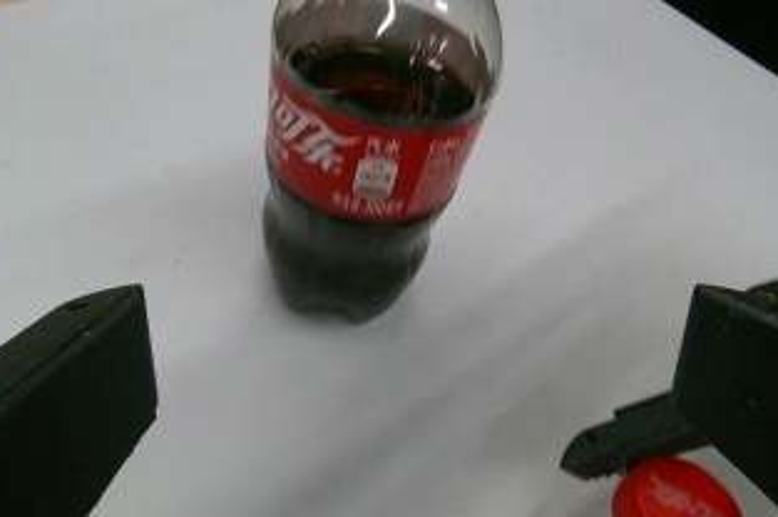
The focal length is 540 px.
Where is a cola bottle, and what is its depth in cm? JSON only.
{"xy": [386, 65], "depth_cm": 12.5}
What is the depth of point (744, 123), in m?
0.352
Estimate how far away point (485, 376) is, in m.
0.209
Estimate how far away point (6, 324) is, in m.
0.183
